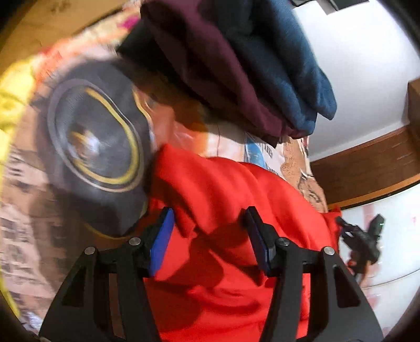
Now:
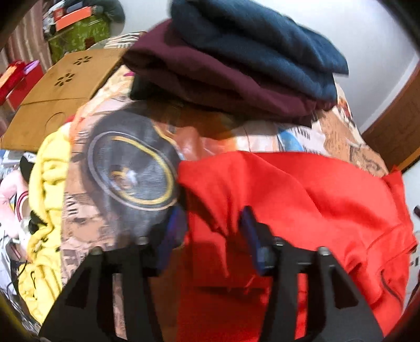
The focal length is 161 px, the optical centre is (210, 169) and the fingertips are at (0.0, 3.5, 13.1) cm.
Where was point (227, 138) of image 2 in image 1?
[199, 131]
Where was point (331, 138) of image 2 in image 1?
[289, 163]
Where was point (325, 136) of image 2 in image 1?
[285, 159]
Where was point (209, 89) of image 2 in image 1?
[210, 79]
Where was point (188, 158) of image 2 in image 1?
[158, 140]
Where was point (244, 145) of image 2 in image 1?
[213, 144]
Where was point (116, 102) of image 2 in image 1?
[102, 51]
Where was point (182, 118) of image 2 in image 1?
[164, 95]
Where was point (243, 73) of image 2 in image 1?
[249, 80]
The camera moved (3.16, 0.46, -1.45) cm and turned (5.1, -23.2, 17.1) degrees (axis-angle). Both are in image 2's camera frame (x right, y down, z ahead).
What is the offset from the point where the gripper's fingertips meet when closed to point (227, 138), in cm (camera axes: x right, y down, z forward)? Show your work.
Match in image 1: (199, 131)
Lens distortion: small
Without the rotation = (199, 131) rotated by (-5.1, 23.2, -17.1) degrees = (256, 140)
Disparity in x = 256 - 227 = 29 px
Pixels from centre = 256 - 210 = 46 px
Depth = (focal length * move right - pixels from centre * move ahead) / disparity = (161 * 3.16 - 46 * (-1.45)) / 29 = (508.76 - (-66.7)) / 29 = 575.46 / 29 = 19.8 cm
Right of the camera = (x - centre x) * depth / focal length = (227 - 210) * 19.8 / 161 = 2.1 cm
Down from the camera = (y - centre y) * depth / focal length = (138 - 169) * 19.8 / 161 = -3.8 cm
Offset = (right, down, depth) - fingertips = (2.1, -3.8, 19.8) - (0.0, 3.5, 13.1) = (2.1, -7.3, 6.7) cm
Would closing now pinch that exact spot? no
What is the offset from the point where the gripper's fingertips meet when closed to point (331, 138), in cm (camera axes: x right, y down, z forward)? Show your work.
Match in image 1: (289, 163)
Lens distortion: too large to triangulate
Depth by eye: about 23.3 cm
Right of the camera: about 22.6 cm
Down from the camera: about -5.7 cm
Offset = (right, down, depth) - fingertips = (22.6, -5.7, 23.3) - (0.0, 3.5, 13.1) = (22.6, -9.2, 10.2) cm
Would closing now pinch that exact spot? no
